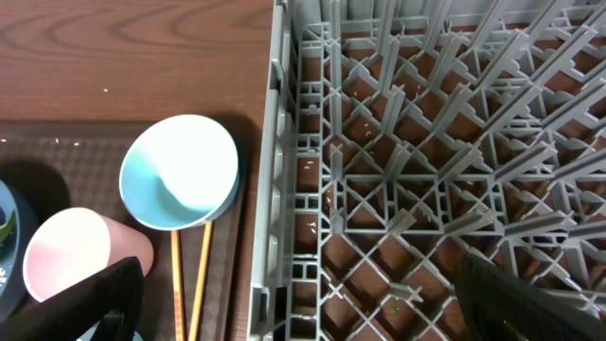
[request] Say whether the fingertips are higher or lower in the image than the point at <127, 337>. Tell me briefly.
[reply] The fingertips are higher in the image.
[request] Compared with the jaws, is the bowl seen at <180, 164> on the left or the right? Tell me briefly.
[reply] Left, that's it.
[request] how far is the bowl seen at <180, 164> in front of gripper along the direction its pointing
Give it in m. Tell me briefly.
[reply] About 0.242 m along the axis.
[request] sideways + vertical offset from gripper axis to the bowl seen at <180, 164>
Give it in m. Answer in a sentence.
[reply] It's 0.136 m left and 0.067 m down.
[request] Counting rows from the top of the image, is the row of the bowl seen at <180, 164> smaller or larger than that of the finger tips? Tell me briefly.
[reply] The row number is smaller for the bowl seen at <180, 164>.
